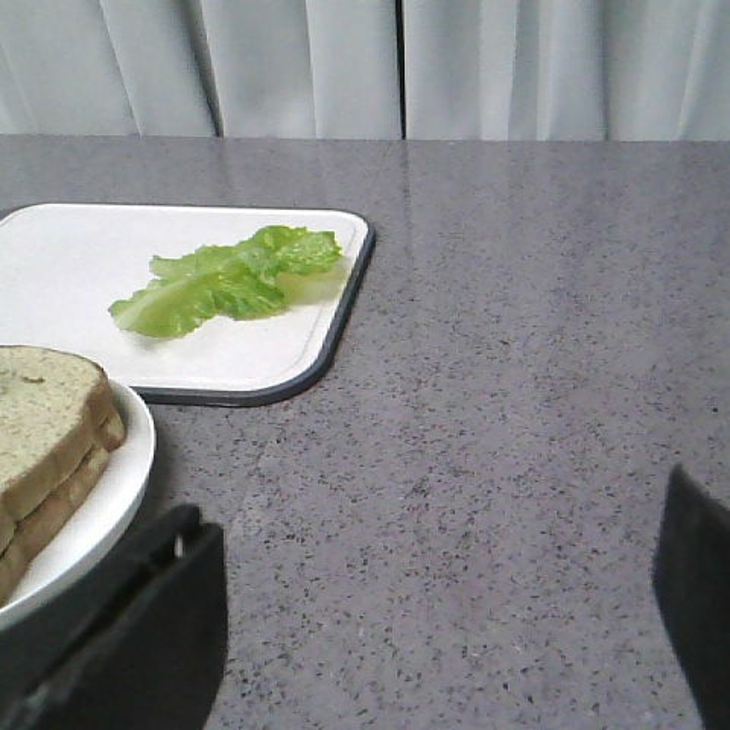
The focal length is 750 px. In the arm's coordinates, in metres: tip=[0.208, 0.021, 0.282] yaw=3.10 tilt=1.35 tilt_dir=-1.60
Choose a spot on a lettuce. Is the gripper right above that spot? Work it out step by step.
Lettuce: at (230, 280)
Spot straight below the gripper: below the image
Gap right in the image ~ -0.139 m
Gap up in the image ~ 0.355 m
Image right, in the arm's axes = (cos(yaw), sin(yaw)) = (cos(3.10), sin(3.10)) = (-0.999, 0.042)
Image up, in the arm's axes = (-sin(yaw), cos(yaw)) = (-0.042, -0.999)
Move = gap right * image right + gap up * image up = -0.139 * (-0.999, 0.042) + 0.355 * (-0.042, -0.999) = (0.124, -0.360) m
New position = tip + move = (0.208, 0.021) + (0.124, -0.360) = (0.332, -0.339) m
Length of the move = sqrt(0.124**2 + (-0.360)**2) = 0.381 m
Lined up (within 0.02 m)? 0.381 >= 0.02, so no
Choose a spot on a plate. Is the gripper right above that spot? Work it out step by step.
Plate: at (114, 493)
Spot straight below the gripper: below the image
Gap right in the image ~ -0.160 m
Gap up in the image ~ 0.181 m
Image right, in the arm's axes = (cos(yaw), sin(yaw)) = (cos(3.10), sin(3.10)) = (-0.999, 0.042)
Image up, in the arm's axes = (-sin(yaw), cos(yaw)) = (-0.042, -0.999)
Move = gap right * image right + gap up * image up = -0.160 * (-0.999, 0.042) + 0.181 * (-0.042, -0.999) = (0.152, -0.188) m
New position = tip + move = (0.208, 0.021) + (0.152, -0.188) = (0.360, -0.167) m
Length of the move = sqrt(0.152**2 + (-0.188)**2) = 0.242 m
Lined up (within 0.02 m)? 0.242 >= 0.02, so no
